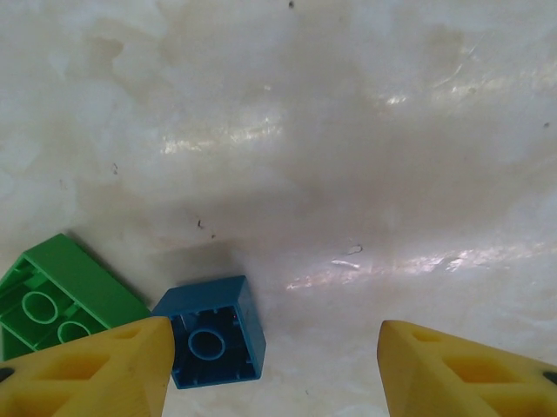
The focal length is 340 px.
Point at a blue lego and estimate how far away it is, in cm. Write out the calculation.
Location: (219, 339)
Endpoints: (196, 284), (224, 383)
Span in pixels = sqrt((224 - 196)^2 + (383 - 284)^2) = 103 px
Real span: about 3.6 cm
Distance = focal length * real span / span in pixels = 340 * 3.6 / 103 = 11.9 cm
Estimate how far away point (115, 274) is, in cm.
13.9
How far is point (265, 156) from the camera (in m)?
0.119
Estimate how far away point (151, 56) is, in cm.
11.2
